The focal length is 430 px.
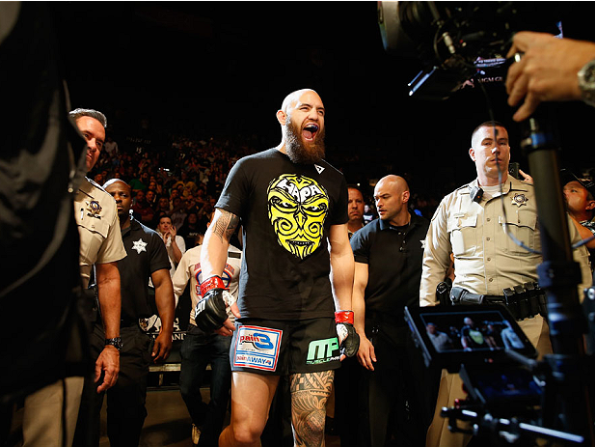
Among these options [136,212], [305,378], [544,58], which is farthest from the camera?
[136,212]

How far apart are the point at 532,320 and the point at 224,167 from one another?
9.21 meters

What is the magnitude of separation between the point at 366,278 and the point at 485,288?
45.4 inches

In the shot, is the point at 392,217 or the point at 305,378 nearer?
the point at 305,378

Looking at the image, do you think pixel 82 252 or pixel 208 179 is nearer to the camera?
pixel 82 252

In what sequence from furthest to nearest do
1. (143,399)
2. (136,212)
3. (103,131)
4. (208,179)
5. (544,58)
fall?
(208,179), (136,212), (143,399), (103,131), (544,58)

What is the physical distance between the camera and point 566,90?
40.1 inches

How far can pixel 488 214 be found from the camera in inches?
113

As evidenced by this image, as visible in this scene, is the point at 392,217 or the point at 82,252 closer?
the point at 82,252

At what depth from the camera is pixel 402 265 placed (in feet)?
12.2

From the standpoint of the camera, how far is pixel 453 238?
3.01 m

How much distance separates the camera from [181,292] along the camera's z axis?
4.61 m

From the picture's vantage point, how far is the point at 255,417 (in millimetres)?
2263

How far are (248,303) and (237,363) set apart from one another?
0.32 meters

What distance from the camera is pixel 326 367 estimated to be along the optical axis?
7.92 ft

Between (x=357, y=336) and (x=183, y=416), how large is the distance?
296cm

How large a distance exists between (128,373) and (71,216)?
110 inches

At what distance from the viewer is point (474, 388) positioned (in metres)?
1.05

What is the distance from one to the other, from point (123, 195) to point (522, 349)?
3632 millimetres

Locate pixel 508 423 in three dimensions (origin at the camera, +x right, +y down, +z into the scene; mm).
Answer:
(458, 433, 931)

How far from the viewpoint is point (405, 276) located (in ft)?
12.1

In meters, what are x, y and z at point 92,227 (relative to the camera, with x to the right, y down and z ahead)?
(-1.22, 0.02, 2.58)

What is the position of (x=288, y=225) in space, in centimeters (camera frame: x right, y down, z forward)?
(-5, 1, 253)
